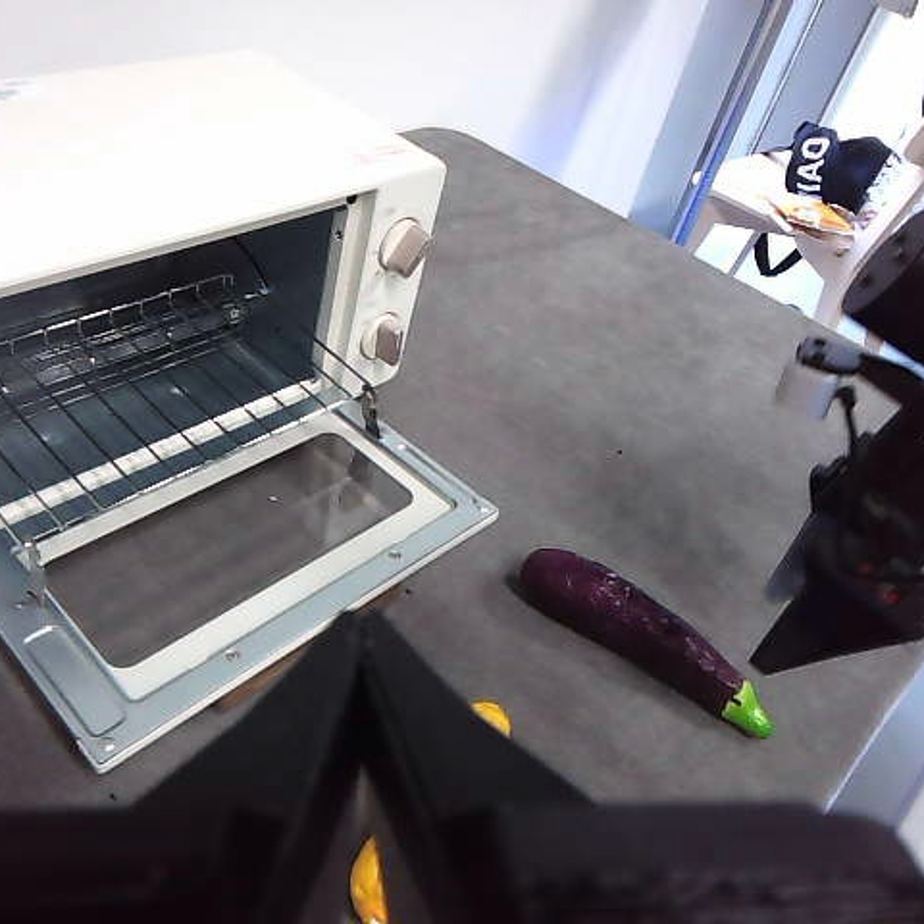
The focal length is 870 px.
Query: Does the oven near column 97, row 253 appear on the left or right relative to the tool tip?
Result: The oven near column 97, row 253? left.
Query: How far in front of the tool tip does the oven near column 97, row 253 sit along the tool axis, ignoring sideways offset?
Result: Still 33.1 centimetres.
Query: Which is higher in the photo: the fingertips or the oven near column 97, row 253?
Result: In the photo, the oven near column 97, row 253 appears higher than the fingertips.
